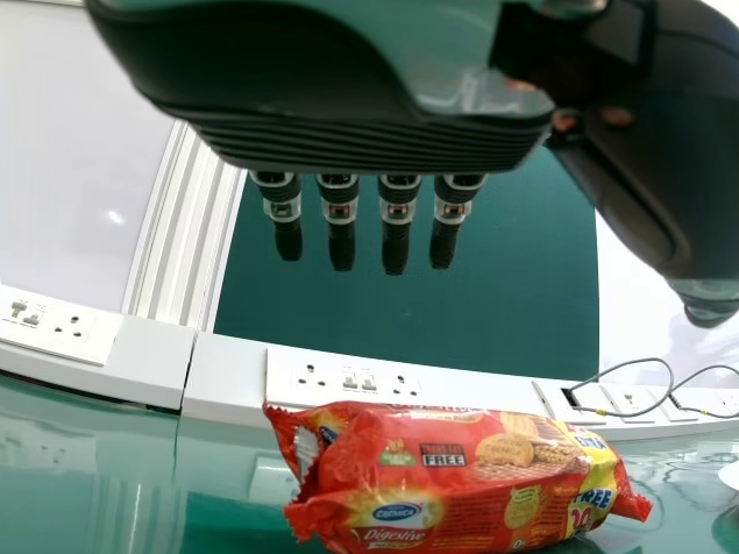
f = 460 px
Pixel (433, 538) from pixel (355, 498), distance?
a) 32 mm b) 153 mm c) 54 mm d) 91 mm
a) 32 mm
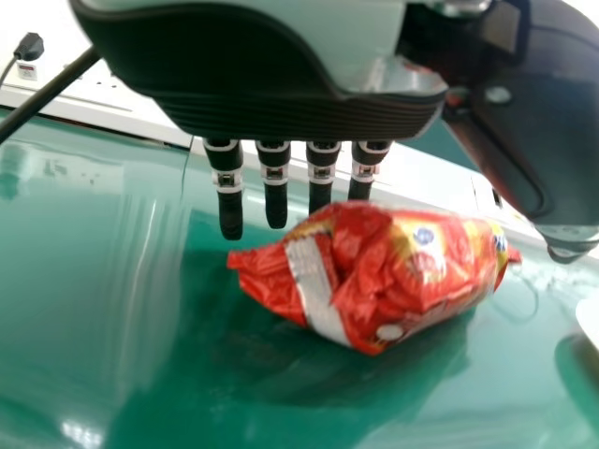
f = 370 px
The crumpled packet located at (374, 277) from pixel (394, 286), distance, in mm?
8 mm
